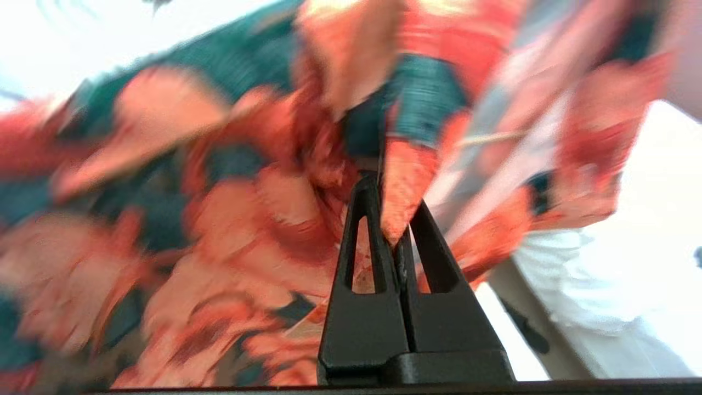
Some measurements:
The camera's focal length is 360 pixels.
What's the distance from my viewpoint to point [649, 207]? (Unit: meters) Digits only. 1.032
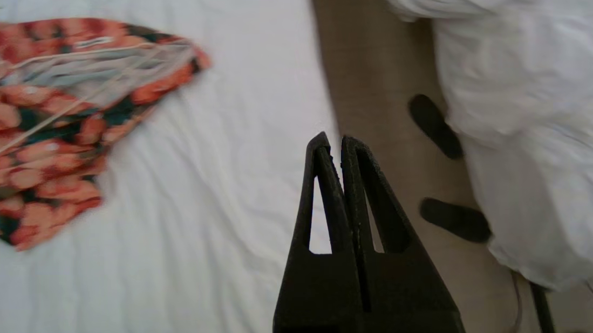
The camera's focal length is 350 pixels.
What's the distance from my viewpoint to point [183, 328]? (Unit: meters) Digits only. 0.522
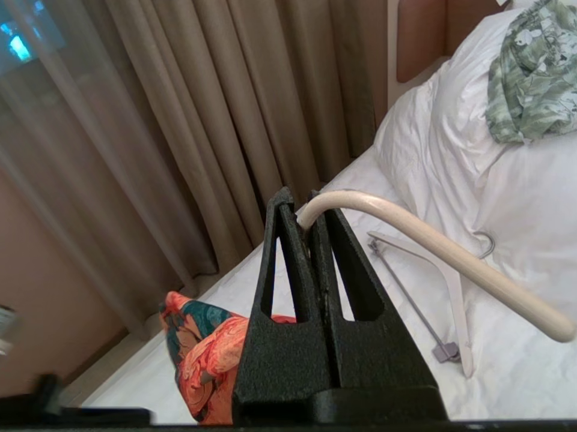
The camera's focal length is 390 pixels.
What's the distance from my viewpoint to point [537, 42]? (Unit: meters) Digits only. 0.828
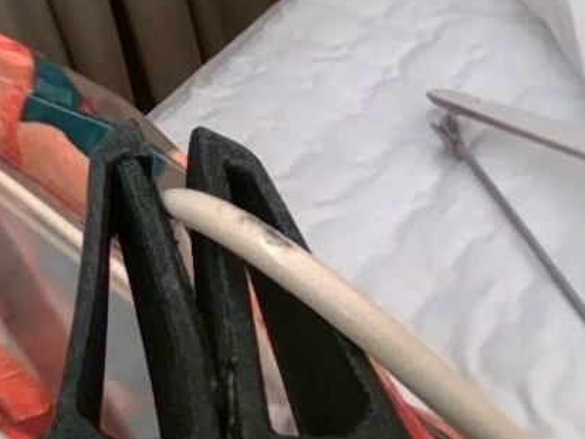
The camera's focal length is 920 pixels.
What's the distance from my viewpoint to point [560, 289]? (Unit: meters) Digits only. 0.851
